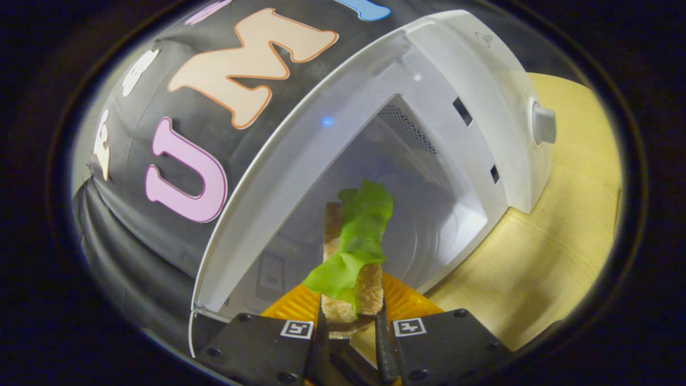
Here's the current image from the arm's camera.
viewer distance to point (264, 122) - 34.1 cm
sensor-to-point (294, 157) distance - 7.8 cm
depth reading for point (373, 251) - 10.3 cm
point (265, 232) depth value - 8.8 cm
point (373, 251) ↔ point (294, 157) distance - 7.4 cm
point (319, 274) depth value - 9.6 cm
camera depth of point (492, 234) - 17.9 cm
